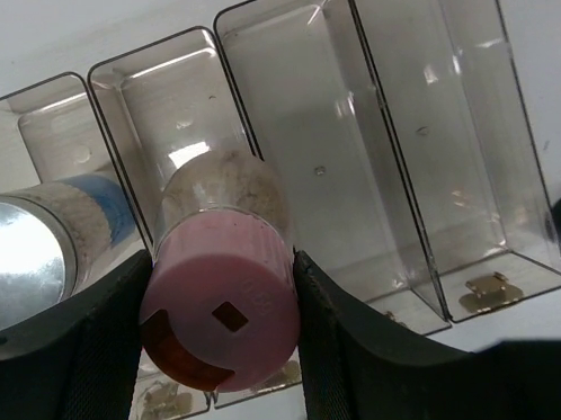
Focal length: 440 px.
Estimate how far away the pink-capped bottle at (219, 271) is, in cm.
12.5
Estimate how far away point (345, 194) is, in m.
0.33
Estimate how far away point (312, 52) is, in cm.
30.9
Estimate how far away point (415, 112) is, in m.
0.32
